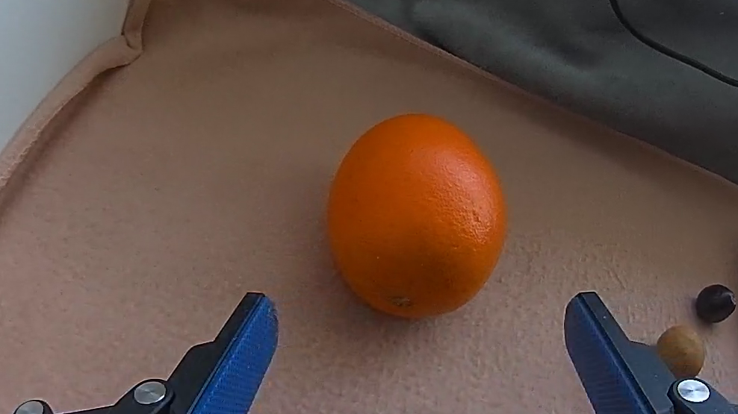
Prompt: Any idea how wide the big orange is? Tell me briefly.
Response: The span of the big orange from edge to edge is 59 millimeters.

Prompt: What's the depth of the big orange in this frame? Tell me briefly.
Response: The big orange has a depth from the camera of 138 millimeters.

